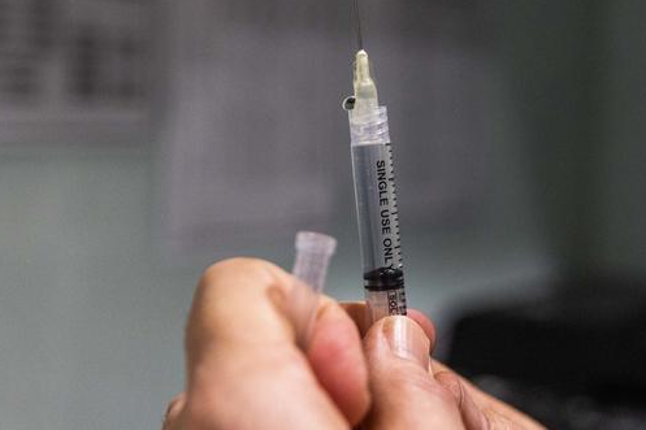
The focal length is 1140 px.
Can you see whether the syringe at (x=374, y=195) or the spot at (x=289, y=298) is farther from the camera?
Farther: the syringe at (x=374, y=195)

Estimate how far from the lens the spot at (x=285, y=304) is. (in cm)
Close to 22.5 cm.

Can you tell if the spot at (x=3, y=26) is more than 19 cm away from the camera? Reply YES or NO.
YES

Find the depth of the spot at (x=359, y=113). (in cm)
It's 27.9 cm away.

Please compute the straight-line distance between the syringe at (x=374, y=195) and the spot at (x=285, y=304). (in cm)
I get 6.4 cm.

